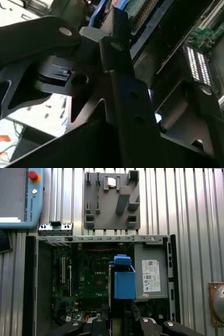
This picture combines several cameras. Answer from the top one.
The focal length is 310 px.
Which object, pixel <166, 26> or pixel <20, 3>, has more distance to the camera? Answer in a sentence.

Of the pair pixel <166, 26> and pixel <20, 3>, the one farther out is pixel <20, 3>.

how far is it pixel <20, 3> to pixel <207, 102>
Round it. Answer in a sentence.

Pixel <207, 102> lies at a distance from pixel <20, 3> of about 10 inches.

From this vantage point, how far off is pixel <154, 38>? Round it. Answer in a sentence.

The camera is separated from pixel <154, 38> by 5 inches.

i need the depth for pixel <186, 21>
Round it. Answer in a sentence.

Looking through the camera, pixel <186, 21> is about 5 inches away.

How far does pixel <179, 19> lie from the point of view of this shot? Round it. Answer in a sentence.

From the lens, pixel <179, 19> is about 5 inches away.

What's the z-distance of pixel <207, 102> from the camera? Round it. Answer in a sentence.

Looking through the camera, pixel <207, 102> is about 5 inches away.

